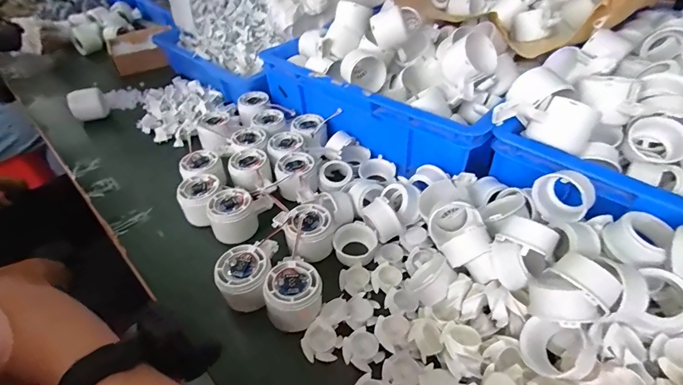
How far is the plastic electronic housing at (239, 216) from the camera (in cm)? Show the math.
Opposite edges: (206, 205), (273, 205)
Actual size ≈ 8.7 cm
Size in the image = 273 - 206 = 67 px
Focal length ≈ 360 px
Depth = focal length × actual size / size in the image = 360 × 8.7 / 67 = 46.7 cm
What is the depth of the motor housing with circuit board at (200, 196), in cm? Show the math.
Opposite edges: (200, 174), (200, 227)
Actual size ≈ 7.2 cm
Size in the image = 227 - 174 = 53 px
Depth = focal length × actual size / size in the image = 360 × 7.2 / 53 = 48.9 cm
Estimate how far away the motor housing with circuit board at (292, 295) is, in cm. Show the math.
Opposite edges: (289, 257), (289, 332)
Actual size ≈ 7.8 cm
Size in the image = 332 - 257 = 75 px
Depth = focal length × actual size / size in the image = 360 × 7.8 / 75 = 37.4 cm
